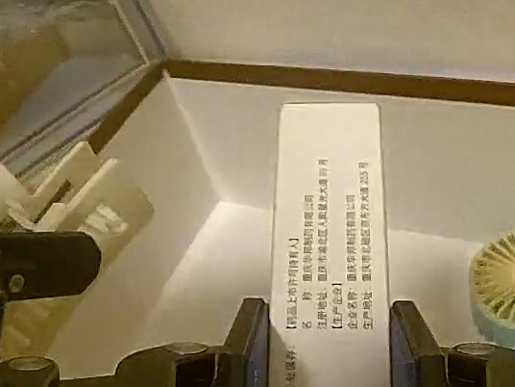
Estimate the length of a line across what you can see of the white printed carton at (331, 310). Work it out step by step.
True size ≈ 2.2 cm
Endpoints: (271, 308), (387, 312)
Apparent size = √((387 − 271)² + (312 − 308)²) = 116 px
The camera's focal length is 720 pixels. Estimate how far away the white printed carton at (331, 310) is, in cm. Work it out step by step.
Distance from the camera = focal length × true size / apparent size = 720 × 2.2 / 116 = 13.7 cm
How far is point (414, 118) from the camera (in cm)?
35.8
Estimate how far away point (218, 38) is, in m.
0.607
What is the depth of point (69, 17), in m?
0.543
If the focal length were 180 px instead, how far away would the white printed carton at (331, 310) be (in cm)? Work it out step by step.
Distance from the camera = focal length × true size / apparent size = 180 × 2.2 / 116 = 3.4 cm
